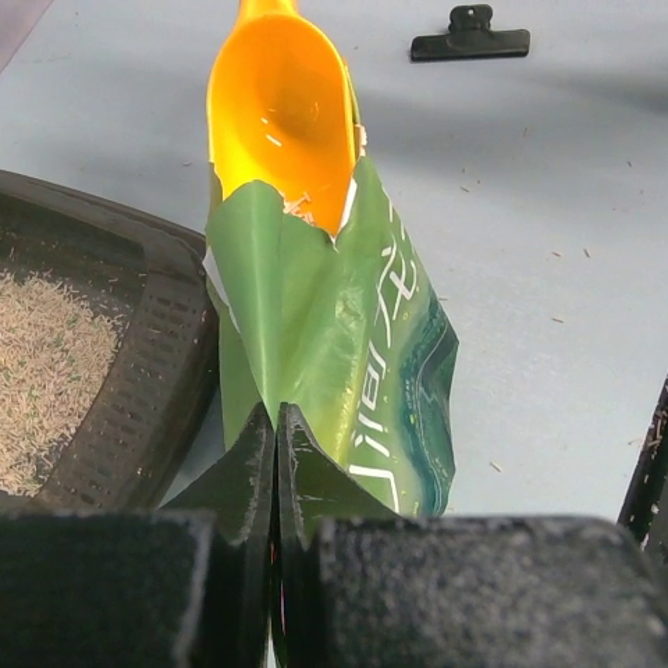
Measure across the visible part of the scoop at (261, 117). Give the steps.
Real size ≈ 5.7 cm
Edge pixels: (209, 117), (352, 117)
Apparent size = 352 - 209 = 143 px
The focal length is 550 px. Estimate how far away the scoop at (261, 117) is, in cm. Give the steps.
Distance from the camera = focal length · real size / apparent size = 550 · 5.7 / 143 = 21.9 cm
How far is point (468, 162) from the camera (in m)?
0.453
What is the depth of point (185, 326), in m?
0.370
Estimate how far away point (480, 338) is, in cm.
40.6
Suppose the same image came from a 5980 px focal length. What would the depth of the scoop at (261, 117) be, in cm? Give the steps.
Distance from the camera = focal length · real size / apparent size = 5980 · 5.7 / 143 = 238.4 cm
